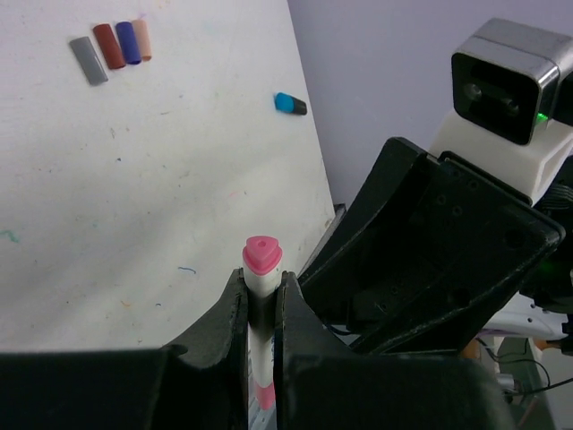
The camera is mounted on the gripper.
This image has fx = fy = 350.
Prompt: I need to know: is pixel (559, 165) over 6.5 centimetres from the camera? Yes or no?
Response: Yes.

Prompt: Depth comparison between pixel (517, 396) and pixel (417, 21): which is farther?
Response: Pixel (517, 396).

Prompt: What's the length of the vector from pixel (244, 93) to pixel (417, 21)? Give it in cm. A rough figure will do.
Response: Roughly 35 centimetres.

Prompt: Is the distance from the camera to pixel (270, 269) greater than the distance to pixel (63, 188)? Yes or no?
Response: No.

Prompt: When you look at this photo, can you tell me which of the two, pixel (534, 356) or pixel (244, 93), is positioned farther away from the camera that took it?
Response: Pixel (534, 356).

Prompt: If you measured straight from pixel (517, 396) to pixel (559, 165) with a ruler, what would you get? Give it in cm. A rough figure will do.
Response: Roughly 84 centimetres.

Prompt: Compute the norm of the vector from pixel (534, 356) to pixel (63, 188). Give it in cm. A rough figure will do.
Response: Roughly 94 centimetres.

